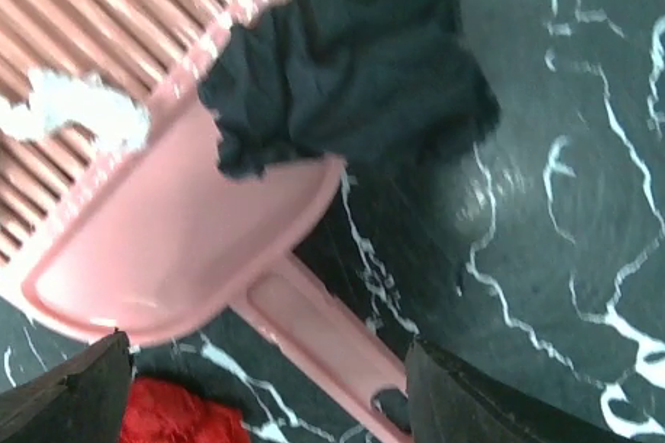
- Which way, left or right, should the red scrap at [176, 427] be dragged across the image to reach the white wad?
- Left.
- Imagine someone sliding the dark scrap at [357, 71] over to the red scrap at [176, 427]. Right or left, in the image?
- Left.
- After a forward step of 2.7 inches, would the gripper's fingertips sit beyond the white wad?
- Yep.
- Toward the red scrap at [176, 427], does the white wad need to move up or down in the image?
- Down.
- Using the dark scrap at [357, 71] as the baseline, is the red scrap at [176, 427] closer to the camera or farther from it?
- Farther.
- To get the red scrap at [176, 427] onto the dark scrap at [357, 71], is the required image direction down or up?
- Up.
